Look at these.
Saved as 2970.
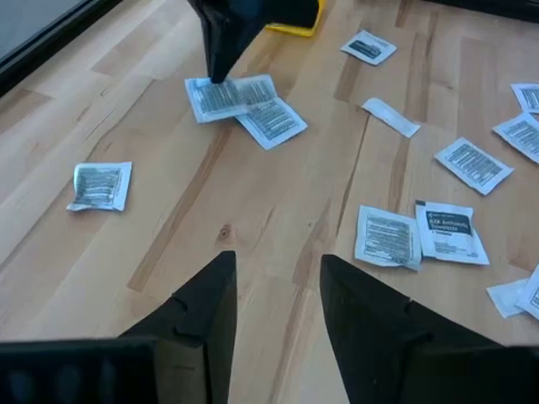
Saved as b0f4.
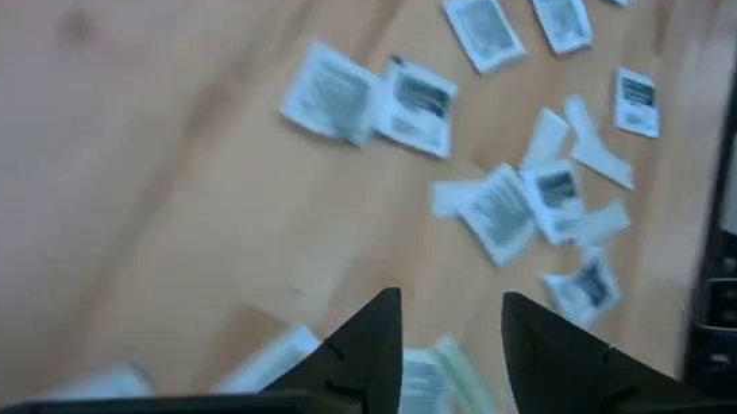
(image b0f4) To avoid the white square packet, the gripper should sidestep left.
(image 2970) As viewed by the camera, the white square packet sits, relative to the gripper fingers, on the right.
